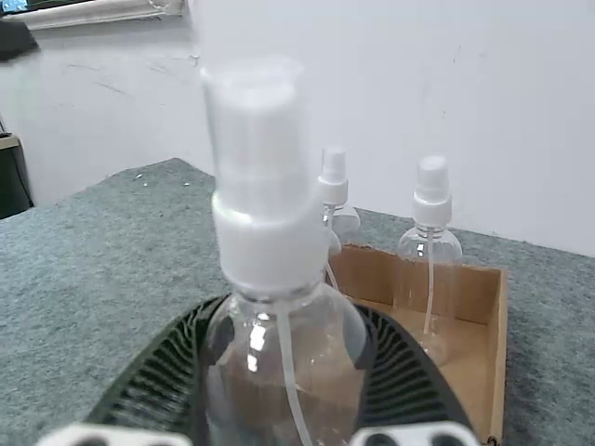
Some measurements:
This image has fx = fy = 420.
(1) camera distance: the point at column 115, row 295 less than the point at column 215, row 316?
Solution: no
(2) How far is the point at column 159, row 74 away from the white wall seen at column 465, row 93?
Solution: around 471 mm
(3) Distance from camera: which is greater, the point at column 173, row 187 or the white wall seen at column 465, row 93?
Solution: the point at column 173, row 187
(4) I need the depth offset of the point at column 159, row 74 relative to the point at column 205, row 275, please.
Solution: around 270 mm
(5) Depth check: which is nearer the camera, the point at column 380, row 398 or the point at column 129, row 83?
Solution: the point at column 380, row 398
